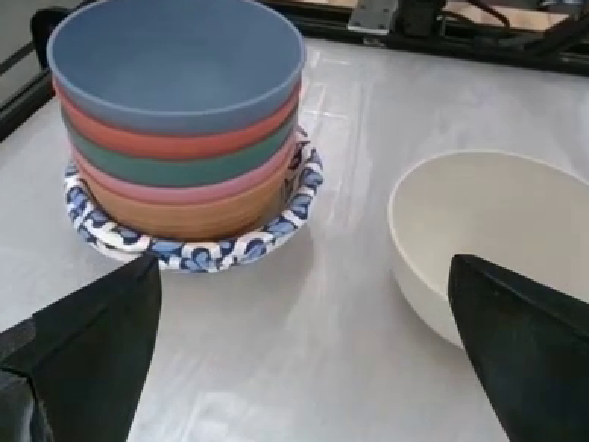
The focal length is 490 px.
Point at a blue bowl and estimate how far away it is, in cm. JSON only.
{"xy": [175, 59], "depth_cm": 36.2}
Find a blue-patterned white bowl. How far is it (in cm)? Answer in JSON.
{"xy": [199, 257], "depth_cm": 31.3}
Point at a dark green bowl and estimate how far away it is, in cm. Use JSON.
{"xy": [144, 172], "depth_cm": 28.3}
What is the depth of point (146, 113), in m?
0.252
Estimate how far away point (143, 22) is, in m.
0.339
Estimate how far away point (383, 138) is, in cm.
48.6
